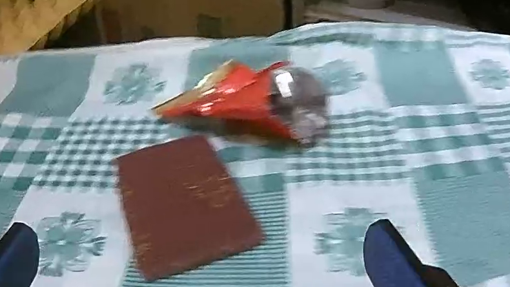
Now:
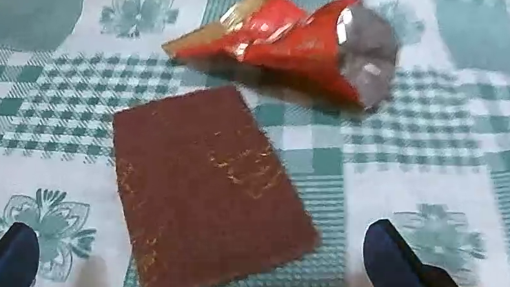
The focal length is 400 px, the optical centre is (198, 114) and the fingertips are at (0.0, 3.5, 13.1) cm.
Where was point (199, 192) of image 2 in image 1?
[177, 207]
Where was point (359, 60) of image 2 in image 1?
[298, 108]
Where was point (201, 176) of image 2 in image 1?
[178, 196]
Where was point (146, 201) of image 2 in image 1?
[140, 213]
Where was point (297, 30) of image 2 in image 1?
[244, 91]
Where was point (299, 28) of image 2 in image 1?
[246, 89]
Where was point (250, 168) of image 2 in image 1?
[213, 188]
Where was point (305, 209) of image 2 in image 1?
[254, 213]
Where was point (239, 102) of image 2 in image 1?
[207, 145]
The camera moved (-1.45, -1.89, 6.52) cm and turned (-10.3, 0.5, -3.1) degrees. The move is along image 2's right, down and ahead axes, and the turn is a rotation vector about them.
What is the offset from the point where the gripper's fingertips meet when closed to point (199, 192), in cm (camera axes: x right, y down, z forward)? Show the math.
In image 1: (177, 207)
Lens distortion: small
With the camera's turn undone = (177, 207) rotated by (10.3, -0.5, 3.1) degrees = (171, 132)
Disparity in y = 132 - 192 = -60 px
Pixels from centre = 132 - 114 = 18 px
Depth = (focal length * move down - pixels from centre * move ahead) / disparity = (400 * (-1.89) - 18 * 6.52) / (-60) = (-756 - 117.36) / (-60) = -873.36 / (-60) = 14.6 cm
Right of the camera = (x - centre x) * depth / focal length = (199 - 198) * 14.6 / 400 = 0.0 cm
Down from the camera = (y - centre y) * depth / focal length = (192 - 114) * 14.6 / 400 = 2.8 cm
Offset = (right, down, depth) - fingertips = (0.0, 2.8, 14.6) - (0.0, 3.5, 13.1) = (0.0, -0.7, 1.5) cm
Between the fingers? no
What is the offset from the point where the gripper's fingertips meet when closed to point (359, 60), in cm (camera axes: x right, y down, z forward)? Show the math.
In image 1: (298, 108)
Lens distortion: too large to triangulate
Depth by eye: about 14.9 cm
Right of the camera: about 6.4 cm
Down from the camera: about -2.2 cm
Offset = (right, down, depth) - fingertips = (6.4, -2.2, 14.9) - (0.0, 3.5, 13.1) = (6.4, -5.7, 1.8) cm
Between the fingers? no
